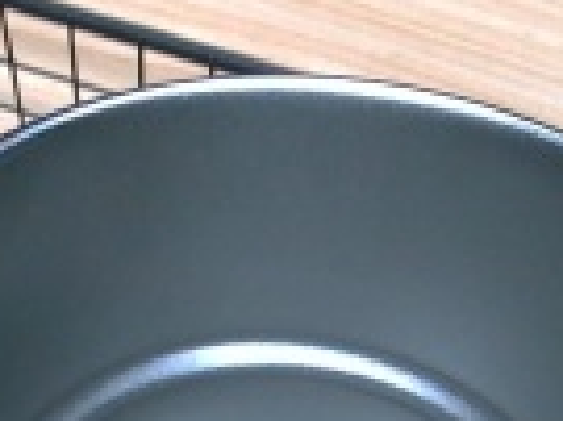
Ranking point (394, 393) and point (410, 18) by distance from the camera, which comes out farther? point (410, 18)
Work out which of point (331, 256) and point (102, 47) is closer to the camera. point (331, 256)
checking depth order, point (323, 64) or point (277, 318) nearer the camera? point (277, 318)
Point (448, 81) — depth, in centimeters? Leave out the unit. 25.2
Find the distance between point (323, 64) and point (331, 256). Use centimeters. Leave out the unit. 15.3
